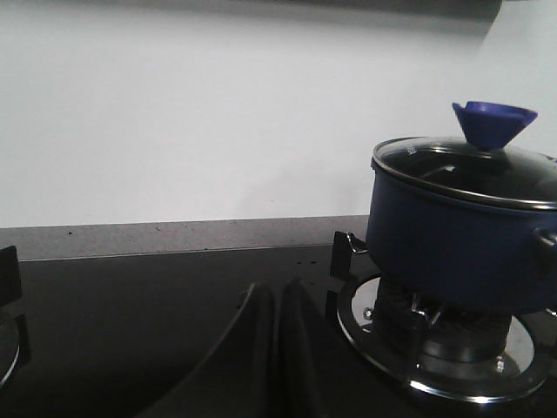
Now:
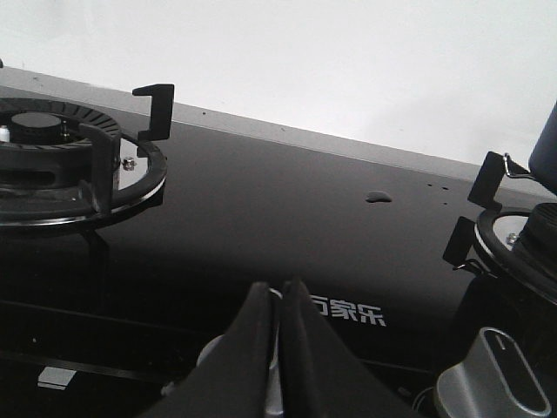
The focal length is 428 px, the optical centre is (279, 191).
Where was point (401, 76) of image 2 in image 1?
[259, 155]
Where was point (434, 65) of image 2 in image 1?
[286, 140]
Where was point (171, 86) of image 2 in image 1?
[13, 247]
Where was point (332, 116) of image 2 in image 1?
[204, 203]
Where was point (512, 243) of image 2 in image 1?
[368, 317]
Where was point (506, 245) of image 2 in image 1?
[364, 322]
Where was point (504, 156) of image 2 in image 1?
[348, 234]
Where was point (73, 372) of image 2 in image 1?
out of view
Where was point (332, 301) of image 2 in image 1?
out of view
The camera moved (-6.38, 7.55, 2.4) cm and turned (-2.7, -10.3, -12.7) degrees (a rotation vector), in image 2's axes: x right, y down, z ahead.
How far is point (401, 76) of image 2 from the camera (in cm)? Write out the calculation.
Match in image 1: (259, 155)
Lens distortion: small
With the camera's turn undone = (259, 155) rotated by (2.7, 10.3, 12.7) degrees = (347, 139)
Disparity in y = 139 - 76 = 63 px
Pixels from centre = 139 - 191 = -52 px
Depth = (focal length * move down - pixels from centre * move ahead) / disparity = (428 * 7.55 - (-52) * 2.4) / 63 = (3231.4 - (-124.8)) / 63 = 3356.2 / 63 = 53.3 cm
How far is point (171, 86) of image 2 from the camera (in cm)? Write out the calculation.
Match in image 1: (13, 247)
Lens distortion: small
With the camera's turn undone = (13, 247) rotated by (2.7, 10.3, 12.7) degrees = (107, 176)
Disparity in y = 176 - 86 = 90 px
Pixels from centre = 176 - 191 = -15 px
Depth = (focal length * move down - pixels from centre * move ahead) / disparity = (428 * 7.55 - (-15) * 2.4) / 90 = (3231.4 - (-36)) / 90 = 3267.4 / 90 = 36.3 cm
